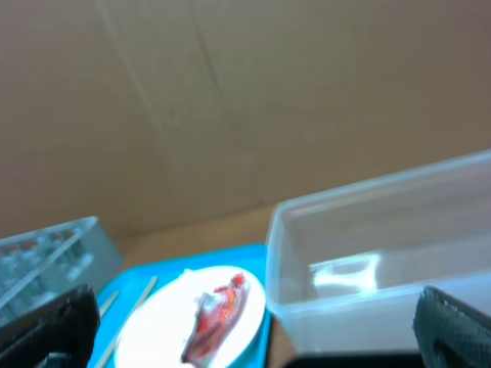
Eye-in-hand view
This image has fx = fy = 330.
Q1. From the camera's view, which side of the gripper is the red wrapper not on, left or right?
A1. Right

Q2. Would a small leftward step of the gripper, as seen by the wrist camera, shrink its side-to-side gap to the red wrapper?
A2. Yes

